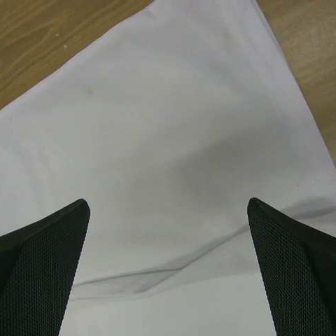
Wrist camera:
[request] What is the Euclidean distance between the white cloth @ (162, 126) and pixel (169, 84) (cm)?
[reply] 3.2
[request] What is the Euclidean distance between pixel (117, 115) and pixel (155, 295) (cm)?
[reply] 16.9
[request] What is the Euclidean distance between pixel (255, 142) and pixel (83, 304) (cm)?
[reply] 24.1
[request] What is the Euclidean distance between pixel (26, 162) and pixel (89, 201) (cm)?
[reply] 7.3
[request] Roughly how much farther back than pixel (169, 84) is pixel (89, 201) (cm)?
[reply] 4.9
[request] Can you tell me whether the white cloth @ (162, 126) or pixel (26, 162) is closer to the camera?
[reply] white cloth @ (162, 126)
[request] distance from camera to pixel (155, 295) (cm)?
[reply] 26.0
